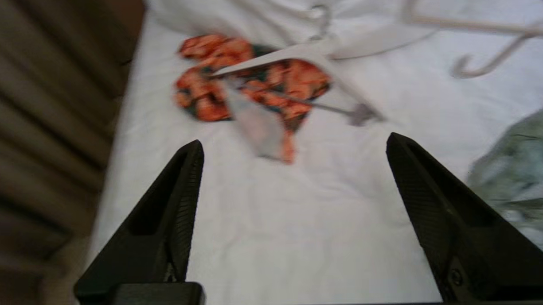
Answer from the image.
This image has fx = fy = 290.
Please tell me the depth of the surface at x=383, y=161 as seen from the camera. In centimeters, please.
approximately 59.9 cm
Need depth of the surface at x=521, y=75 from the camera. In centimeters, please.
approximately 64.2 cm
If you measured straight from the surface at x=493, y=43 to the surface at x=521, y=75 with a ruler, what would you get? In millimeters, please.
approximately 118 mm
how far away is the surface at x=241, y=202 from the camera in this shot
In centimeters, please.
approximately 60.4 cm
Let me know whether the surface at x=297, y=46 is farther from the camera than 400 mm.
yes
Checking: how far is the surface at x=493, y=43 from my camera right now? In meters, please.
approximately 0.708 m
